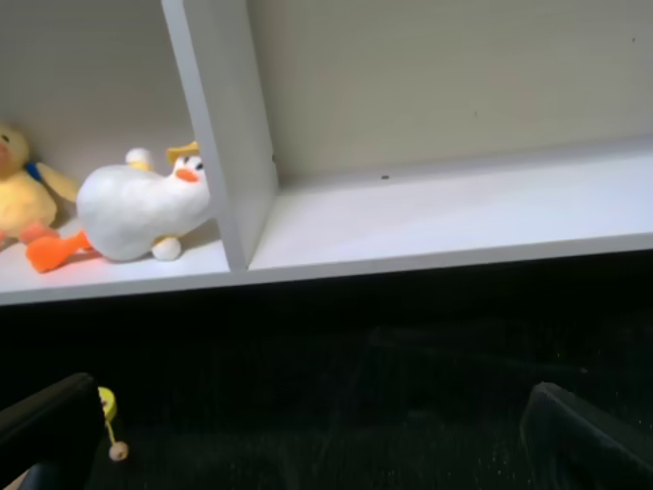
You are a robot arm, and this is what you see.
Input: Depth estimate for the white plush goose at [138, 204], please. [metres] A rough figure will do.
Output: 0.33 m
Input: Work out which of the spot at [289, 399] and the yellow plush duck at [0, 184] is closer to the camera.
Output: The spot at [289, 399]
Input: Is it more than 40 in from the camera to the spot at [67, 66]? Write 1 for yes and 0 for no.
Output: 0
